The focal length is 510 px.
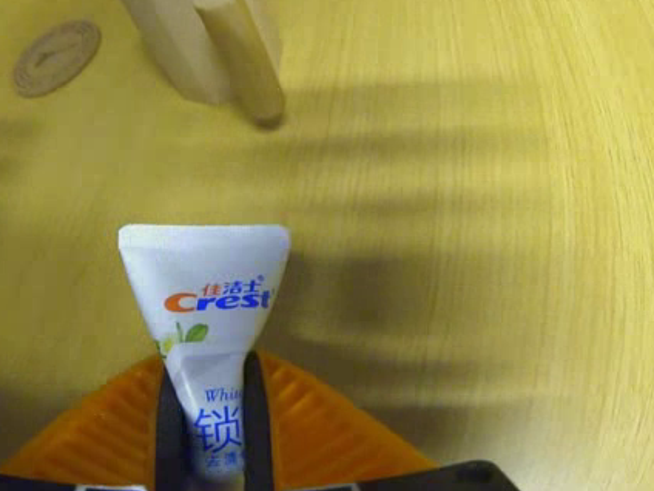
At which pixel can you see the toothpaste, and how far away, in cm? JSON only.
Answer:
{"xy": [205, 295], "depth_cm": 14.1}

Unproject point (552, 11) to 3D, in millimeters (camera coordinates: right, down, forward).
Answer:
(152, -150, 258)

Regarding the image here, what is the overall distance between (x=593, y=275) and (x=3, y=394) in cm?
29.4

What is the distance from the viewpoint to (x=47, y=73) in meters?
0.33

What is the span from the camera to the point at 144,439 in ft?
0.33

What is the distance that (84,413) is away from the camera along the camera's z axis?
10.8 cm

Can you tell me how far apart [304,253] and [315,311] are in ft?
0.10

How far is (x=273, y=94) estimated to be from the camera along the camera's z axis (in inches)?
8.89

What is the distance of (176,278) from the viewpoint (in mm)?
141

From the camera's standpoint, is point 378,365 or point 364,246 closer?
point 378,365

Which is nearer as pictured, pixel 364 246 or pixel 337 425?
pixel 337 425

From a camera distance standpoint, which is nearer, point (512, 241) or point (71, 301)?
point (512, 241)

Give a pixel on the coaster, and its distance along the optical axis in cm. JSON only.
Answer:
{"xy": [57, 56], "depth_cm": 33.5}

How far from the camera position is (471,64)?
0.25 m

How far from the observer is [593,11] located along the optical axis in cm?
25.2

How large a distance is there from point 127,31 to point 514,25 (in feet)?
0.94

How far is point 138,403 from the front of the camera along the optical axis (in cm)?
11.7

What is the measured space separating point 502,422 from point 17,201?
0.30m

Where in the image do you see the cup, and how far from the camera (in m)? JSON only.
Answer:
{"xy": [184, 5], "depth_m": 0.200}

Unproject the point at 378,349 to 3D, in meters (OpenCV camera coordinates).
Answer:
(0.023, 0.050, 0.205)
